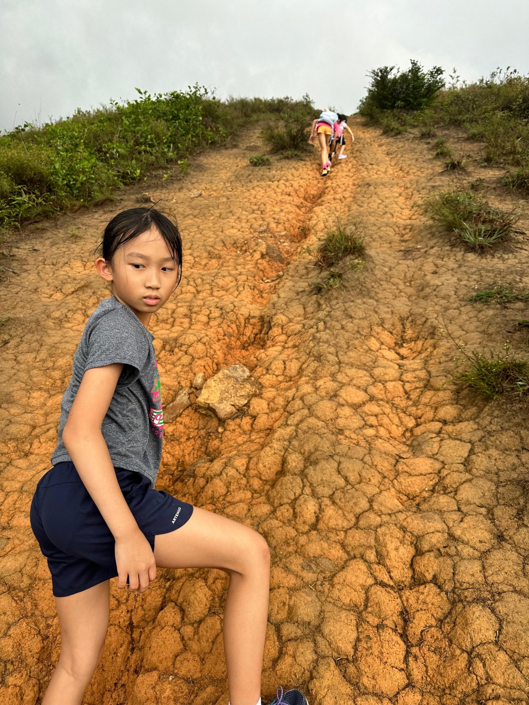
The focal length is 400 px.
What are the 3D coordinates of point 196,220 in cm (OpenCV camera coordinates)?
(-91, -176, 531)

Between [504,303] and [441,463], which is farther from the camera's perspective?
[504,303]

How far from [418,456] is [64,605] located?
1693mm

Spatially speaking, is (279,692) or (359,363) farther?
(359,363)

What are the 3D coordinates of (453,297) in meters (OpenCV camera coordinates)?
(1.51, -0.44, 3.18)

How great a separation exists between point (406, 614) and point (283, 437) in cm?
102

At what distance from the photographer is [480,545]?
1.61 meters

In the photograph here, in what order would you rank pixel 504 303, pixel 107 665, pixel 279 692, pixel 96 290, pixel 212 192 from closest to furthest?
1. pixel 279 692
2. pixel 107 665
3. pixel 504 303
4. pixel 96 290
5. pixel 212 192

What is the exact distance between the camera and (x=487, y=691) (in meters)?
1.28

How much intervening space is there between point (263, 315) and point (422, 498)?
2.04 metres

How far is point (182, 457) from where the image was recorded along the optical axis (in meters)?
2.49

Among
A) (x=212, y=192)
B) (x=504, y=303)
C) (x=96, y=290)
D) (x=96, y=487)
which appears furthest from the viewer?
(x=212, y=192)

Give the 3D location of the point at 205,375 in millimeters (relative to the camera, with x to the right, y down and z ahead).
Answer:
(-448, 178, 3012)

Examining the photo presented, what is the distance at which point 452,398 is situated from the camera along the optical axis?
7.75 ft

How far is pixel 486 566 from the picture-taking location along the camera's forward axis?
5.03 ft

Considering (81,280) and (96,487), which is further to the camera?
(81,280)

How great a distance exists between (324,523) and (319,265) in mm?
2606

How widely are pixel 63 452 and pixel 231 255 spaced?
145 inches

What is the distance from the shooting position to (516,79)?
842 cm

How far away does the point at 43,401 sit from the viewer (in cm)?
276

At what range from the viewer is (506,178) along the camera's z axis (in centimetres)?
489

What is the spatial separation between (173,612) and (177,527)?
0.89 metres

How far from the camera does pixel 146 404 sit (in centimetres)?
129
